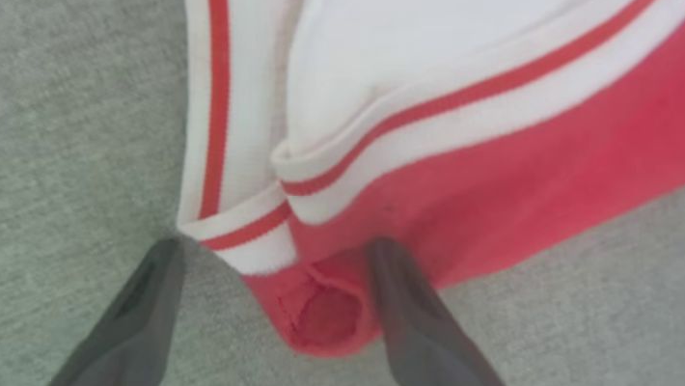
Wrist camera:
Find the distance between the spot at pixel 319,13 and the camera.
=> Roughly 3.4 inches.
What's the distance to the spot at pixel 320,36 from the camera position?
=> Somewhere near 3.5 inches.
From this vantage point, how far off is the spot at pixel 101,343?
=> It's about 2.8 inches away.
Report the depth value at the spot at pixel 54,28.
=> Estimated at 3.2 inches.
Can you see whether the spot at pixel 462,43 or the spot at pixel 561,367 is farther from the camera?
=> My answer is the spot at pixel 561,367.
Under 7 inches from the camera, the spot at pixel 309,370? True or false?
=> True.
